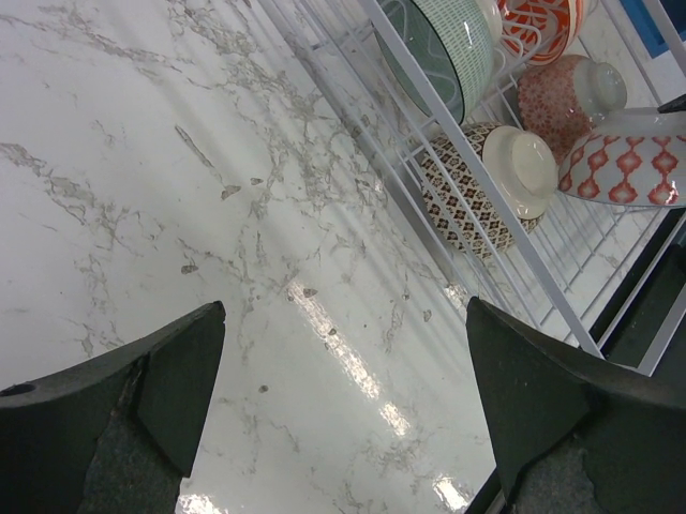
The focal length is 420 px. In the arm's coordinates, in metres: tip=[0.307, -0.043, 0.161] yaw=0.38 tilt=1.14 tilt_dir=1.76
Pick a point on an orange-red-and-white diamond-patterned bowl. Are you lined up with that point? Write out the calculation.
Orange-red-and-white diamond-patterned bowl: pixel (629, 163)
Spot straight below the gripper: (262, 331)
Gap right in the picture ≈ 0.240 m
Gap up in the picture ≈ 0.119 m
Picture right, in the arm's axes = (cos(yaw), sin(yaw)) = (cos(0.38), sin(0.38)) = (0.929, 0.371)
Picture up, in the arm's axes = (-sin(yaw), cos(yaw)) = (-0.371, 0.929)
Move = gap right * picture right + gap up * picture up = 0.240 * (0.929, 0.371) + 0.119 * (-0.371, 0.929) = (0.179, 0.200) m
Goal = tip + move = (0.307, -0.043) + (0.179, 0.200) = (0.486, 0.157) m
Length of the move = sqrt(0.179^2 + 0.200^2) = 0.268 m
Lined up (within 0.02 m)? 0.268 >= 0.02, so no
